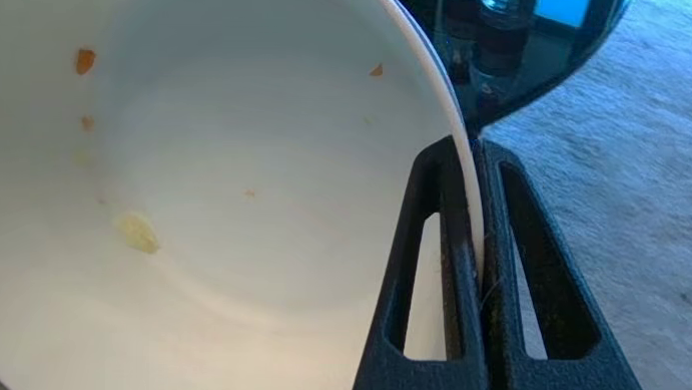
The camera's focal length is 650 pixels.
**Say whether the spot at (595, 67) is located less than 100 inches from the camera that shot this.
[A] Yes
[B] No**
[A]

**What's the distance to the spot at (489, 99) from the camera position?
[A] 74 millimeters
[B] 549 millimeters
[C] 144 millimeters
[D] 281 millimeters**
[B]

